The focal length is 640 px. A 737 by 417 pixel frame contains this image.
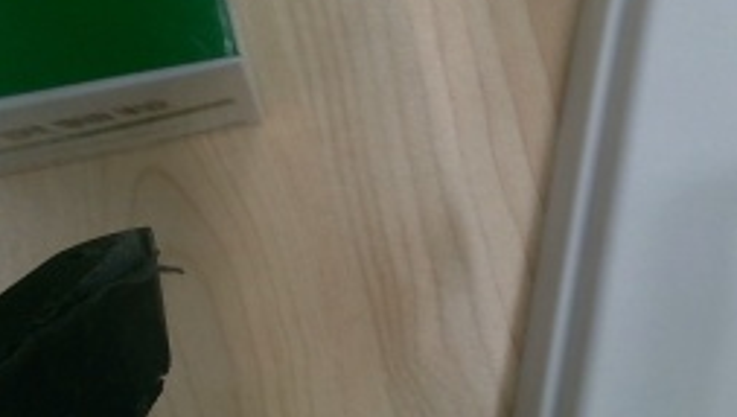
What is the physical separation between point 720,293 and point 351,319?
0.321ft

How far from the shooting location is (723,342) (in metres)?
0.16

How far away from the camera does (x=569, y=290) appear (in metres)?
0.17

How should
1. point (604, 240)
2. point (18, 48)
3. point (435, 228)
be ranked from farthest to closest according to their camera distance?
point (435, 228) > point (604, 240) > point (18, 48)

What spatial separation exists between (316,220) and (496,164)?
0.173ft

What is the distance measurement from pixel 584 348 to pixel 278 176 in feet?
0.30

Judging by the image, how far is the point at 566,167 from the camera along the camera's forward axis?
0.569 ft

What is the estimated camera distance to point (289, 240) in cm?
17.1

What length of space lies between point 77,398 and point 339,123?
0.11 metres

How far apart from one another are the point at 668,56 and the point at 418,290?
9.0 cm

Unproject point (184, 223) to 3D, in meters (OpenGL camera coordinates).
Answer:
(-0.047, -0.004, -0.168)

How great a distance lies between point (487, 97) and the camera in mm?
177

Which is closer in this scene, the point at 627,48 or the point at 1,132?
the point at 1,132

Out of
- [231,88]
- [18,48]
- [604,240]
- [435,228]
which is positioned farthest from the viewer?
[435,228]

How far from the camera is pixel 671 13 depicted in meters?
0.15

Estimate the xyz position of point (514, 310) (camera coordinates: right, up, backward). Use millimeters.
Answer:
(42, -29, -179)

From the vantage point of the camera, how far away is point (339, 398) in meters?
0.17

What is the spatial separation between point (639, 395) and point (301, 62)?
0.12 meters

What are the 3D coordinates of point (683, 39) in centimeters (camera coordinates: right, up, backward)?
(8.0, 4.3, -15.5)

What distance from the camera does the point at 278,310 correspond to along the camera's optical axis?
0.17m

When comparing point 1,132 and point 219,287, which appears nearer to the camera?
point 1,132

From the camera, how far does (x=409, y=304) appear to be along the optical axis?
175mm
